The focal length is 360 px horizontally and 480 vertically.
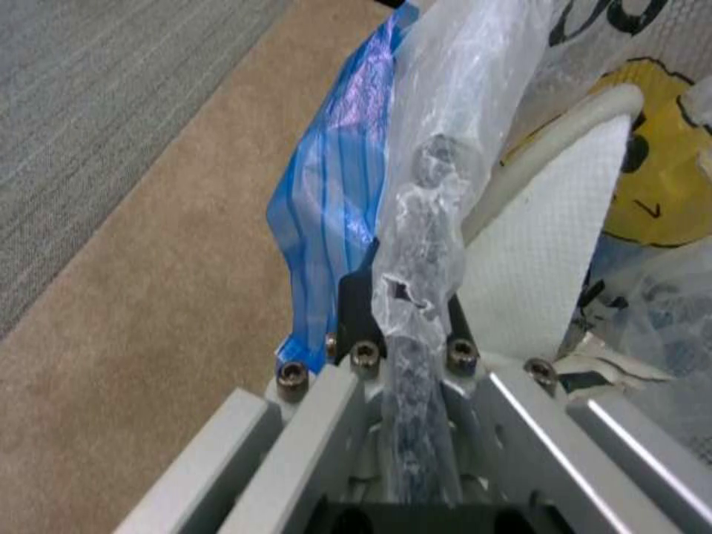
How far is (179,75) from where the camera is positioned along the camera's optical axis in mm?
696

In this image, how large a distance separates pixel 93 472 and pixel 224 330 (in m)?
0.17

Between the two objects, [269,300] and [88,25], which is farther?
[88,25]

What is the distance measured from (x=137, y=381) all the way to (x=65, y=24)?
65.8 centimetres

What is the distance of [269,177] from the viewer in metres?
0.60

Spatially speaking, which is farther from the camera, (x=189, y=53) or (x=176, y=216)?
(x=189, y=53)

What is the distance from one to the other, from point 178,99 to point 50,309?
0.35 m

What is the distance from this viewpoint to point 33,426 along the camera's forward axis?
381 millimetres

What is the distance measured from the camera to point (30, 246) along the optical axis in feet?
1.58

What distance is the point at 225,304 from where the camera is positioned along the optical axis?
481 mm

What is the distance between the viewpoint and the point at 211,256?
1.684 ft

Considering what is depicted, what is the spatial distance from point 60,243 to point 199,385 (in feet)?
0.86

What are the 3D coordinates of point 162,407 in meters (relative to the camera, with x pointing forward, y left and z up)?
(0.408, 0.219, -0.118)

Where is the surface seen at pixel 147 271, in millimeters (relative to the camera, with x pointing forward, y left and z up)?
(487, 280, -2)

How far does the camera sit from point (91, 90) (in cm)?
64.6

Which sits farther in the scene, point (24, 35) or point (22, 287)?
point (24, 35)

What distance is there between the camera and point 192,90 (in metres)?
0.68
